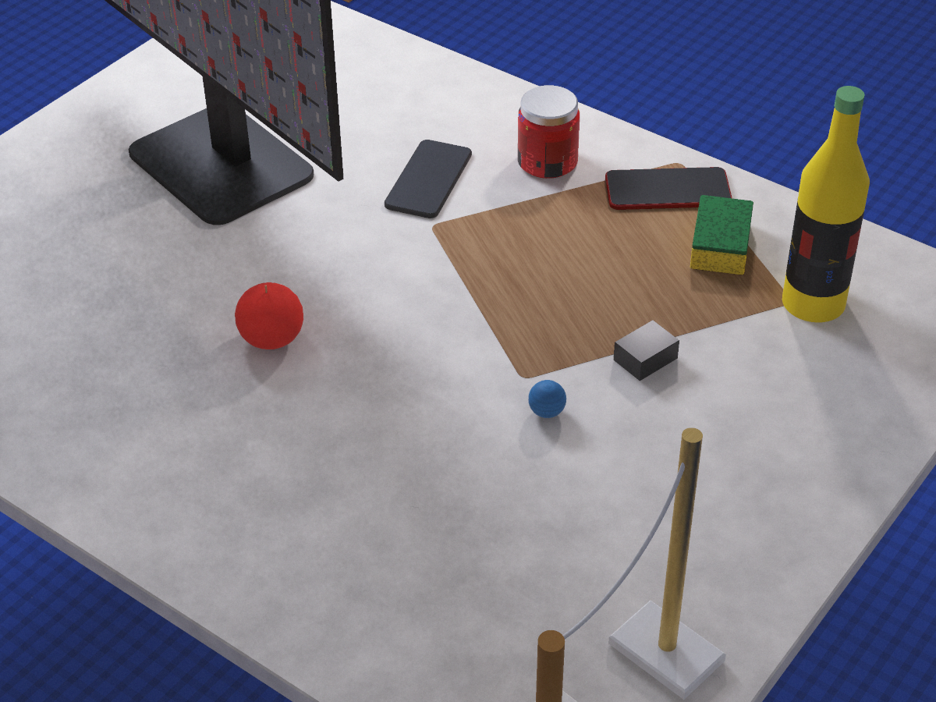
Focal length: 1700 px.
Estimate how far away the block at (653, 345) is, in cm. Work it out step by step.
True span: about 6.9 cm
Endpoints: (620, 365), (672, 334)
Span in the image = sqrt((672 - 620)^2 + (365 - 334)^2) = 61 px
Distance from the camera = focal length * true span / span in the image = 1700 * 6.9 / 61 = 192.3 cm
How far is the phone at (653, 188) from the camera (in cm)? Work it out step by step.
True span: about 15.8 cm
Endpoints: (607, 190), (729, 186)
Span in the image = sqrt((729 - 607)^2 + (190 - 186)^2) = 122 px
Distance from the camera = focal length * true span / span in the image = 1700 * 15.8 / 122 = 220.2 cm
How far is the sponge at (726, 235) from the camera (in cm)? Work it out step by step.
True span: about 6.5 cm
Endpoints: (694, 231), (748, 238)
Span in the image = sqrt((748 - 694)^2 + (238 - 231)^2) = 54 px
Distance from the camera = focal length * true span / span in the image = 1700 * 6.5 / 54 = 204.6 cm
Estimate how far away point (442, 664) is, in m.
1.67
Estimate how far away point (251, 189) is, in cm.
220.0
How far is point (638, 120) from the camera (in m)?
3.49
